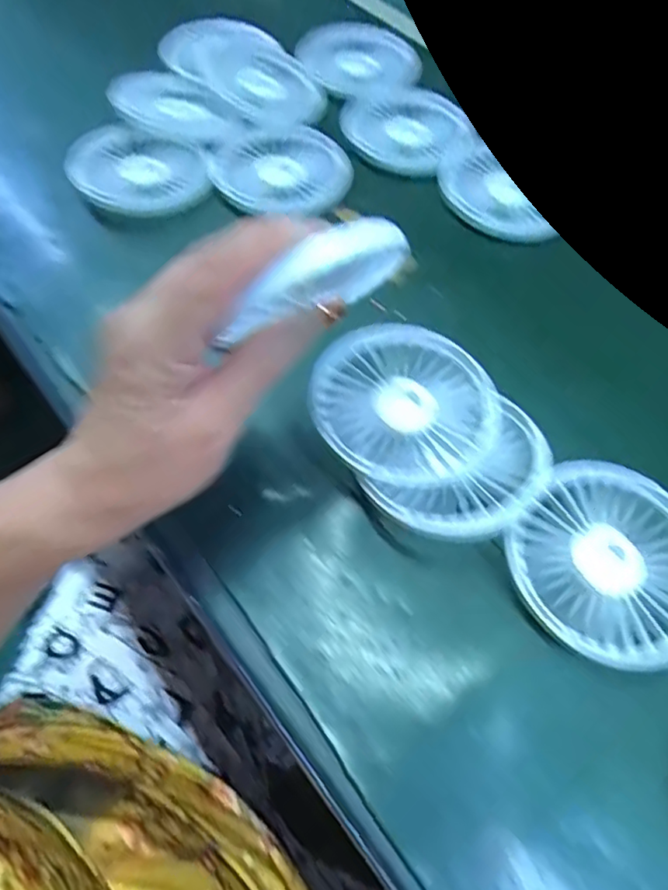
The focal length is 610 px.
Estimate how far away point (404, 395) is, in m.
0.299
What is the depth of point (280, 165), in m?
0.422
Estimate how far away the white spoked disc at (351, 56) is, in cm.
50.0
